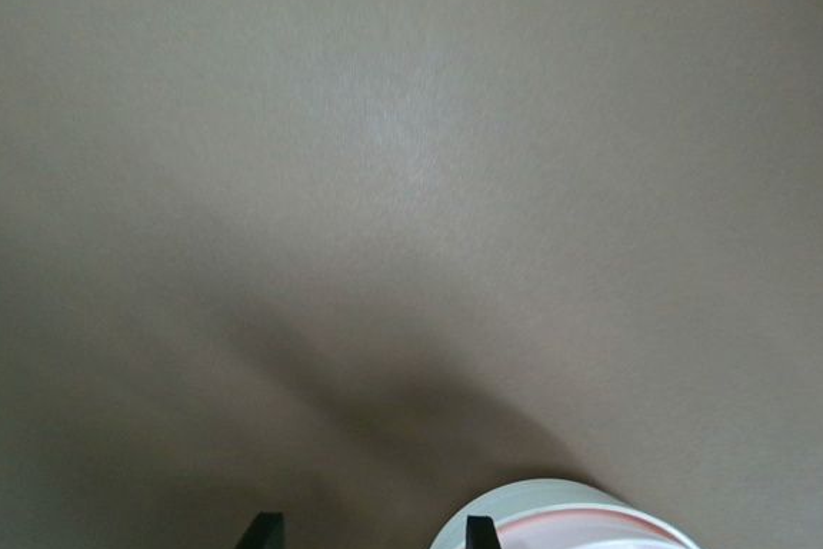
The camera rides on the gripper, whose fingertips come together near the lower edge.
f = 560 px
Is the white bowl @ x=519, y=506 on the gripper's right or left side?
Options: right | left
right
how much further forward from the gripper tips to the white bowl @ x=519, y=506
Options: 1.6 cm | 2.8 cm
2.8 cm
